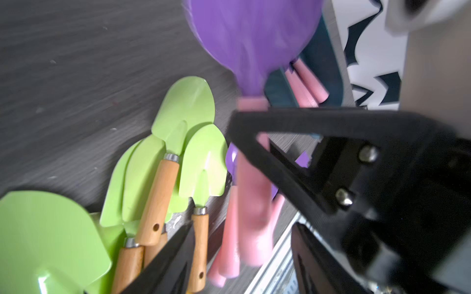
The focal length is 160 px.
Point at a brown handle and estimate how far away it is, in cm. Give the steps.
Position in the image: (152, 221)
Edge pixels: (147, 200), (168, 206)
Span in pixels = sqrt((168 - 147)^2 + (206 - 200)^2) = 22 px
Physical span: about 2.1 cm
Distance from the camera = focal length * physical span / span in pixels = 160 * 2.1 / 22 = 15.3 cm
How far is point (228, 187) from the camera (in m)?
0.26
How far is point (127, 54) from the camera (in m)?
0.18
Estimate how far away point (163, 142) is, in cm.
19.1
